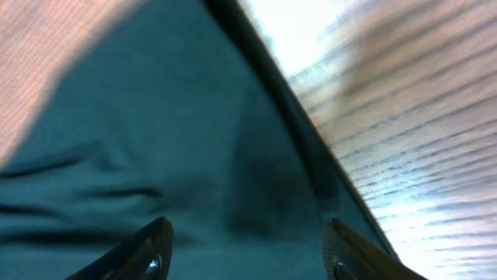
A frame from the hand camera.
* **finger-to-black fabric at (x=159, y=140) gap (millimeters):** 103
